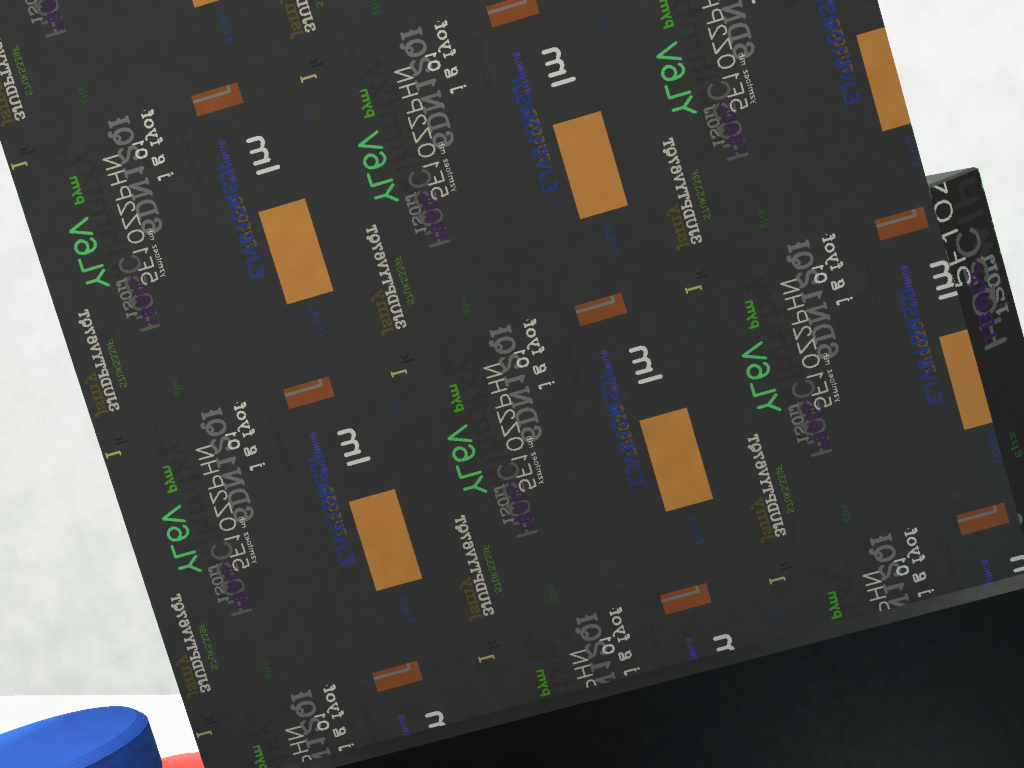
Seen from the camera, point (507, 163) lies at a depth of 52 cm.
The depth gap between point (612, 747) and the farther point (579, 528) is 11 cm.
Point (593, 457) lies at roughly 53 cm from the camera.
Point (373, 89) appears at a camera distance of 52 cm.
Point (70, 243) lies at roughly 53 cm from the camera.
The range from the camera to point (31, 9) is 52 cm.
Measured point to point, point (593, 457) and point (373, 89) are 10 cm apart.
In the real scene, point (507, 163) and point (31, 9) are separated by 11 cm, point to point.
